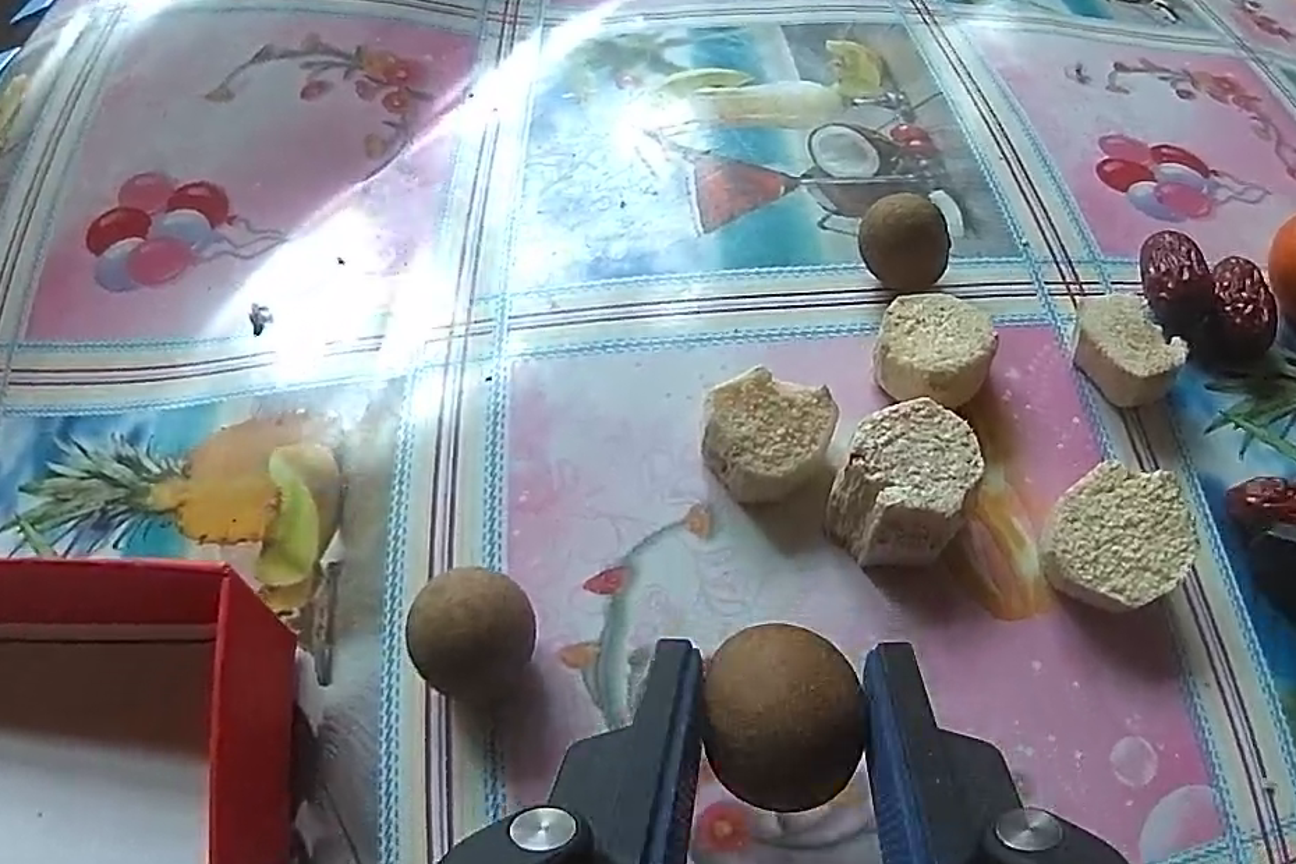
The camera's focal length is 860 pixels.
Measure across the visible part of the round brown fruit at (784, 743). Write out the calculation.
Actual size ≈ 2.6 cm
Edges: (784, 625), (784, 811)
Apparent size = 811 − 625 = 186 px
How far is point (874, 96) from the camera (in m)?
0.246
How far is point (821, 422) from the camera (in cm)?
16.4
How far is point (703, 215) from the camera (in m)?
0.212
